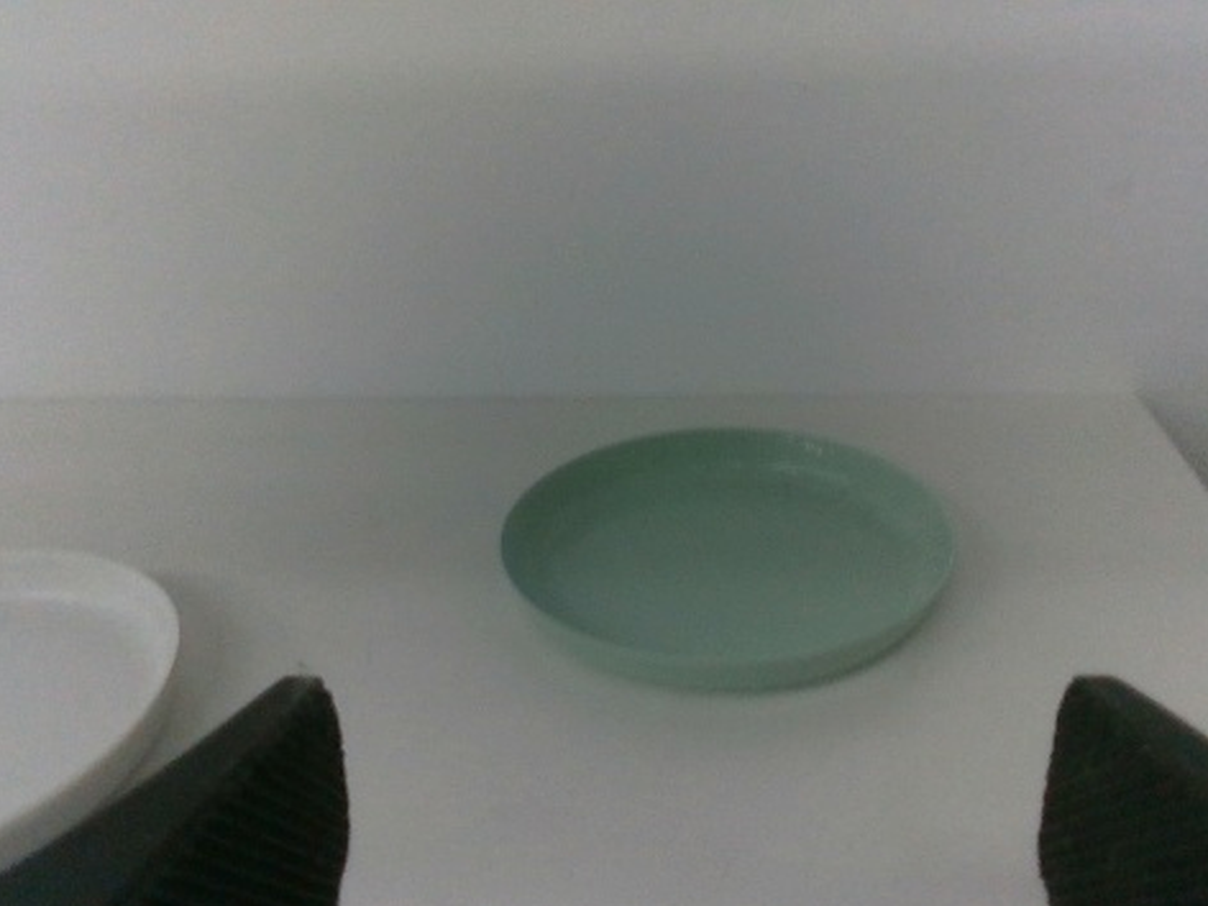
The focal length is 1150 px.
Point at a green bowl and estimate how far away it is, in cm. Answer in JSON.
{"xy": [728, 556], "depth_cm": 49.4}
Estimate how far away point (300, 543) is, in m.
0.52
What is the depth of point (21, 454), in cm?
61.1
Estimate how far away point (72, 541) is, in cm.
52.7
